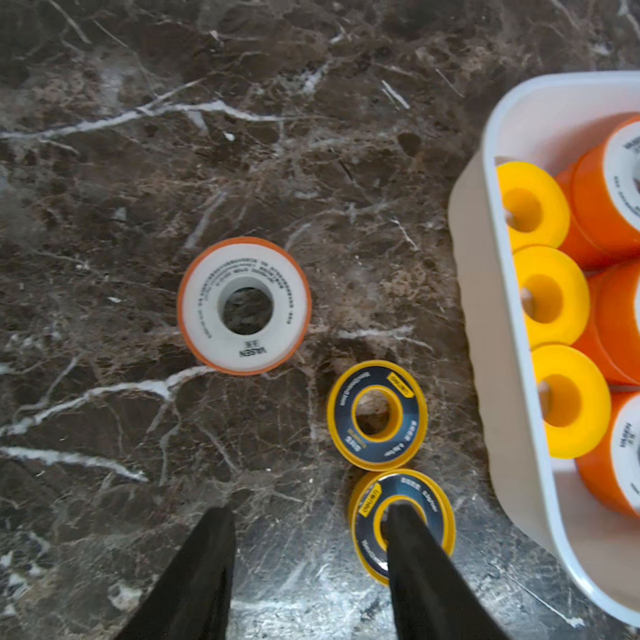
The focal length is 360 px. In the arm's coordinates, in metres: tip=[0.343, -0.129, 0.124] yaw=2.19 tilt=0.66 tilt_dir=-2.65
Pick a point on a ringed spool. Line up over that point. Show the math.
Ringed spool: at (409, 484)
Where the gripper would land: (290, 452)
Gap right in the picture: about 0.064 m
Gap up in the picture: about -0.014 m
Picture right, in the arm's axes = (cos(yaw), sin(yaw)) = (cos(2.19), sin(2.19)) = (-0.580, 0.814)
Picture up, in the arm's axes = (-sin(yaw), cos(yaw)) = (-0.814, -0.580)
Move = gap right * picture right + gap up * picture up = 0.064 * (-0.580, 0.814) + (-0.014) * (-0.814, -0.580) = (-0.026, 0.060) m
Goal = tip + move = (0.343, -0.129) + (-0.026, 0.060) = (0.317, -0.069) m
Length of the move = sqrt((-0.026)^2 + 0.060^2) = 0.065 m
Lined up already (within 0.02 m)? 0.065 >= 0.02, so no
